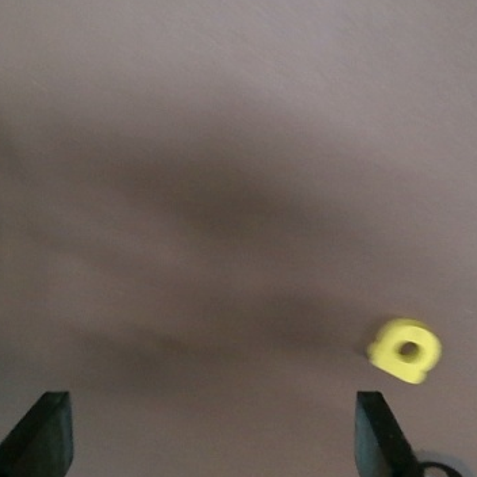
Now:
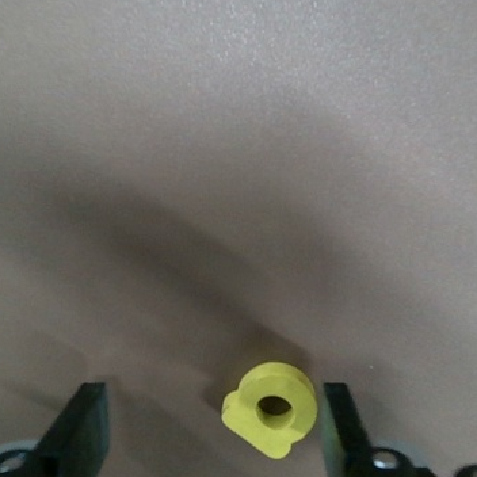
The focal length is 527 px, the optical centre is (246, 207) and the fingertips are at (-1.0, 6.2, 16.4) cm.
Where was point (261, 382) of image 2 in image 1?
[395, 332]
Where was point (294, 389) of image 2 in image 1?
[421, 335]
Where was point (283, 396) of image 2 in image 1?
[413, 340]
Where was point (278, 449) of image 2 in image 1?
[414, 376]
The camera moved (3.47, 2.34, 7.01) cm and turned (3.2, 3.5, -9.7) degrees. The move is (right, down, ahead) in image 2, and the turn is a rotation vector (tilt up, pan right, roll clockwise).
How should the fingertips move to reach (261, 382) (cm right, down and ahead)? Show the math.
Match in image 1: (395, 332)
Lens distortion: small
Corrected for the turn = (395, 332) rotated by (-3.2, -3.5, 9.7) degrees = (337, 382)
Disparity in x = 337 - 261 = 76 px
Pixels from centre = 337 - 246 = 91 px
Depth = (focal length * move right - pixels from centre * move ahead) / disparity = (527 * 3.47 - 91 * 7.01) / 76 = (1828.69 - 637.91) / 76 = 1190.78 / 76 = 15.7 cm
Right of the camera = (x - centre x) * depth / focal length = (261 - 246) * 15.7 / 527 = 0.4 cm
Down from the camera = (y - centre y) * depth / focal length = (382 - 207) * 15.7 / 527 = 5.2 cm
From the fingertips = (right, down, depth) - fingertips = (0.4, 5.2, 15.7) - (-1.0, 6.2, 16.4) = (1.4, -1.0, -0.7) cm
Between the fingers? maybe
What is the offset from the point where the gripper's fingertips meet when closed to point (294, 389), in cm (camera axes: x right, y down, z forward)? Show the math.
Match in image 1: (421, 335)
Lens distortion: small
Corrected for the turn = (421, 335) rotated by (-3.2, -3.5, 9.7) degrees = (362, 389)
Disparity in x = 362 - 294 = 68 px
Pixels from centre = 362 - 246 = 116 px
Depth = (focal length * move right - pixels from centre * move ahead) / disparity = (527 * 3.47 - 116 * 7.01) / 68 = (1828.69 - 813.16) / 68 = 1015.53 / 68 = 14.9 cm
Right of the camera = (x - centre x) * depth / focal length = (294 - 246) * 14.9 / 527 = 1.4 cm
Down from the camera = (y - centre y) * depth / focal length = (389 - 207) * 14.9 / 527 = 5.1 cm
From the fingertips = (right, down, depth) - fingertips = (1.4, 5.1, 14.9) - (-1.0, 6.2, 16.4) = (2.4, -1.1, -1.5) cm
Between the fingers? maybe
